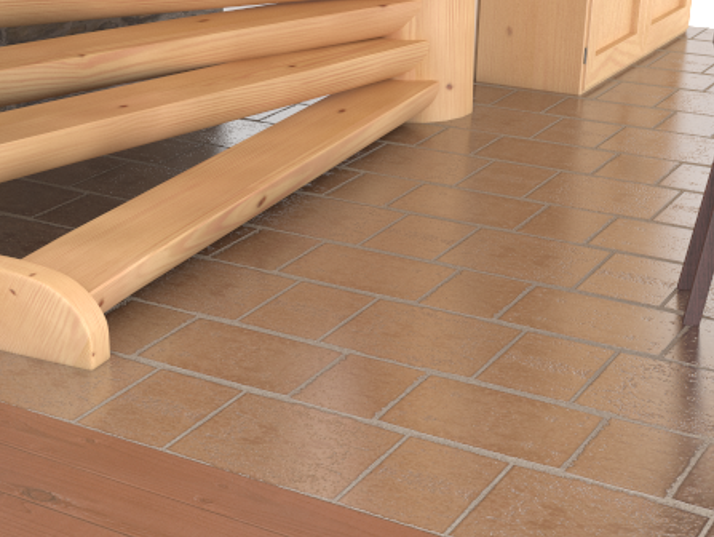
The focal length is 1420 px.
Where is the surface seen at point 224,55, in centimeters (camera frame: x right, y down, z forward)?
(-55, -89, 594)

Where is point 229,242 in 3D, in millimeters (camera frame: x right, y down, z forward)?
(-469, -95, 5181)

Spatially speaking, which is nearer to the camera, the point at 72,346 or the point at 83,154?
the point at 72,346

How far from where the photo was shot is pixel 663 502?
3.50 metres

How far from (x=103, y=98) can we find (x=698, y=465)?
271 centimetres

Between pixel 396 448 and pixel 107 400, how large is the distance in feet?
2.77

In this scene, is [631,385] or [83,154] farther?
[83,154]

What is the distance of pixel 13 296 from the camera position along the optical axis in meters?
4.16

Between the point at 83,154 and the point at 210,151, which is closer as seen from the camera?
the point at 83,154

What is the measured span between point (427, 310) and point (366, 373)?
1.70ft

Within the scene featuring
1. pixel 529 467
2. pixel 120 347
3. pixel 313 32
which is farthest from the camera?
pixel 313 32

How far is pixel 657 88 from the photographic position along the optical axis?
741cm

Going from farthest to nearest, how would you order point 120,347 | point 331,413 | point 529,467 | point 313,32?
point 313,32
point 120,347
point 331,413
point 529,467

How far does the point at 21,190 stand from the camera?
5.69 metres

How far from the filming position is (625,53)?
7.73 m

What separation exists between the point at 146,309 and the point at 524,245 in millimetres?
1451

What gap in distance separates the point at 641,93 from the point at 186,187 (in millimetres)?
3050

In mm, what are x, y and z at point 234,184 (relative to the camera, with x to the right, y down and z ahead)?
(-450, -304, 5175)

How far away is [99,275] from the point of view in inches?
170

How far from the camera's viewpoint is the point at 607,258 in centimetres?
510

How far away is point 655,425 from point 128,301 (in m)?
1.76

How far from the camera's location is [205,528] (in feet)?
10.9

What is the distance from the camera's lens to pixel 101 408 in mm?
3904
